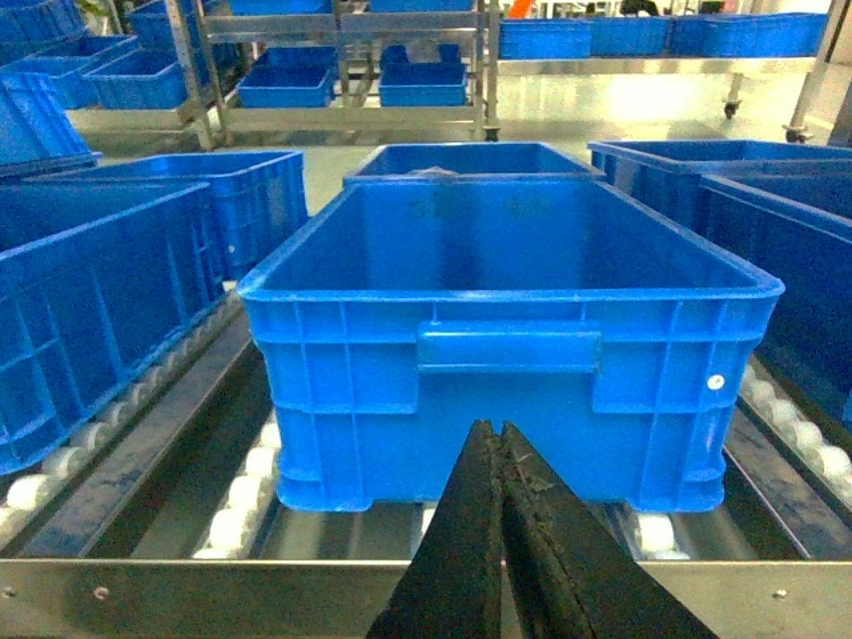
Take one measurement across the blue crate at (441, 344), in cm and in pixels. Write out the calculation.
Physical size ≈ 29.8 cm
Endpoints: (257, 344), (756, 344)
Size in pixels = 756 - 257 = 499 px
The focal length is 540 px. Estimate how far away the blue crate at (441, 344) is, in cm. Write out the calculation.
Depth = focal length × physical size / size in pixels = 540 × 29.8 / 499 = 32.2 cm
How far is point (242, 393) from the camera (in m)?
0.547
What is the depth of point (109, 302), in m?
0.525
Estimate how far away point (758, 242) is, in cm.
57.2
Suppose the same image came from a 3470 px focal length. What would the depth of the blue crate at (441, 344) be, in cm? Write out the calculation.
Depth = focal length × physical size / size in pixels = 3470 × 29.8 / 499 = 207.2 cm
